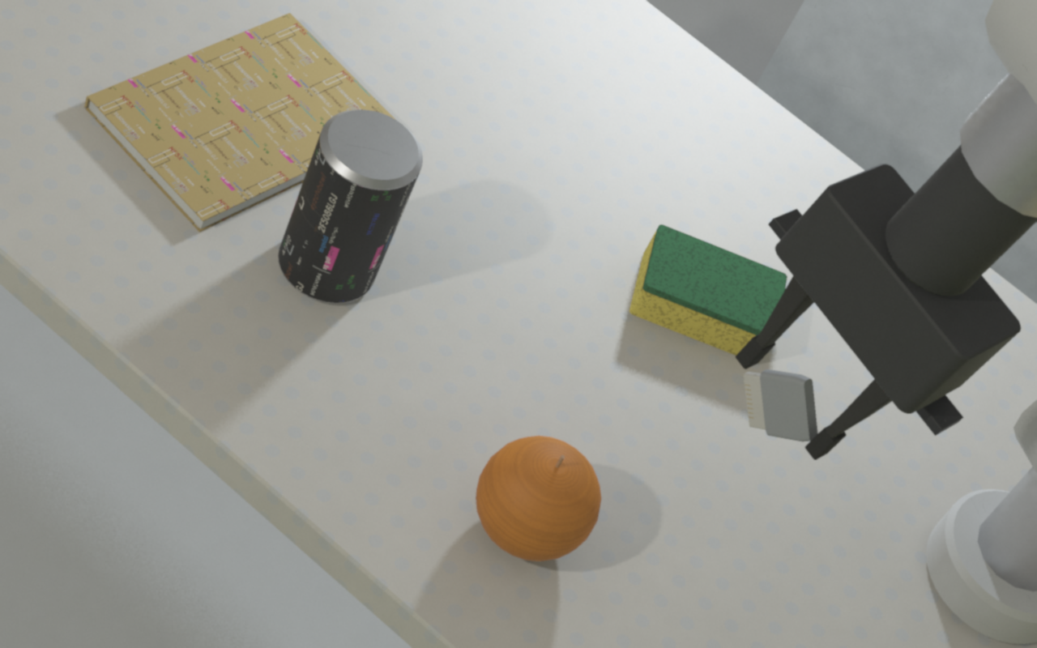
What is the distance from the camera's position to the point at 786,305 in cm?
101.8

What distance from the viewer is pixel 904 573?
1.36m

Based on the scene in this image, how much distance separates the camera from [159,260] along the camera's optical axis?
1325 mm

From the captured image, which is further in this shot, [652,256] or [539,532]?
[652,256]

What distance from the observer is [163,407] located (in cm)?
126.8

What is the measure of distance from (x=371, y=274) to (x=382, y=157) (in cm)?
9.8

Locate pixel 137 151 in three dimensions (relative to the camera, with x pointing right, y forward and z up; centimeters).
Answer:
(-25.2, 136.5, 11.4)

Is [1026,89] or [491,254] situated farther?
[491,254]

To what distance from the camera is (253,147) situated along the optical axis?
139.5cm

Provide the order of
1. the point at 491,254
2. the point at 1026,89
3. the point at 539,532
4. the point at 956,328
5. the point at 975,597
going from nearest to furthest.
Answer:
the point at 1026,89, the point at 956,328, the point at 539,532, the point at 975,597, the point at 491,254

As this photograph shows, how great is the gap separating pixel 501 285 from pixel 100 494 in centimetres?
87.1

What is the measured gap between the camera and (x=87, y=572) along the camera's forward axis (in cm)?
207.9

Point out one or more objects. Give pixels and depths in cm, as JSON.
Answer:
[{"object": "book", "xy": [231, 118], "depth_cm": 140.5}, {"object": "can", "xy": [349, 206], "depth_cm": 127.2}]

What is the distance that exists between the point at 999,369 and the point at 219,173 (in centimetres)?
58.3

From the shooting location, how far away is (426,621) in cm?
122.0

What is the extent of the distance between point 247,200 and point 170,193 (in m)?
0.05

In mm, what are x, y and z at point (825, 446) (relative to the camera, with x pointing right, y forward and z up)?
(153, 1030, -61)

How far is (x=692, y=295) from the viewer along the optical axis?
4.628 ft
